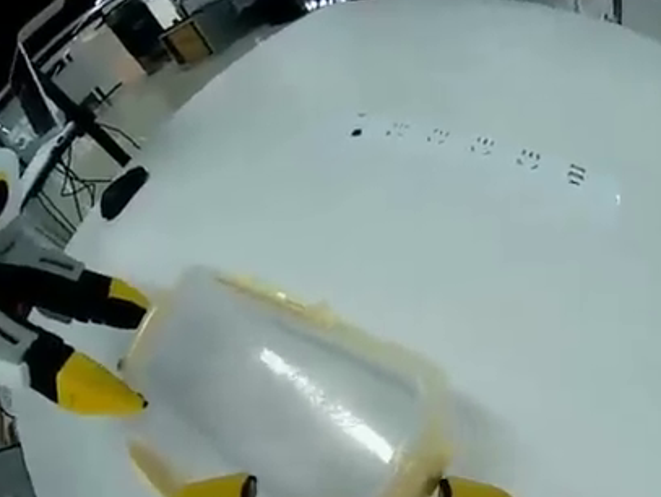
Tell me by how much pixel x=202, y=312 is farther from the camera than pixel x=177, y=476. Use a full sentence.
Behind pixel x=177, y=476, at a greater camera distance, sits pixel x=202, y=312, by 3.4 inches.
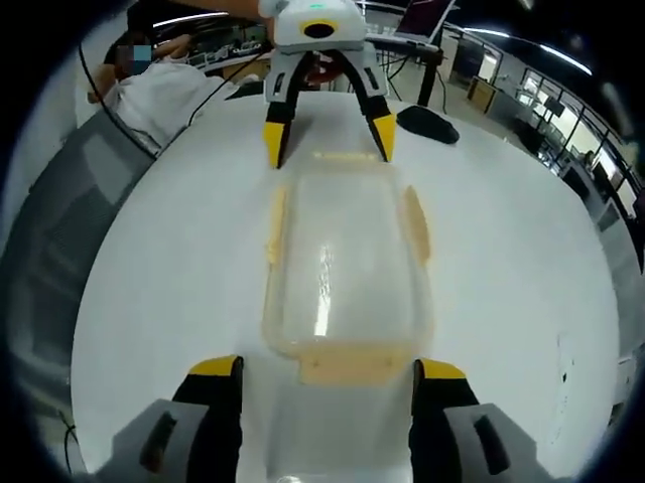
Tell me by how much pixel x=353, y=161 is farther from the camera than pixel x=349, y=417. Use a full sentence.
Behind pixel x=349, y=417, at a greater camera distance, sits pixel x=353, y=161, by 4.3 inches.
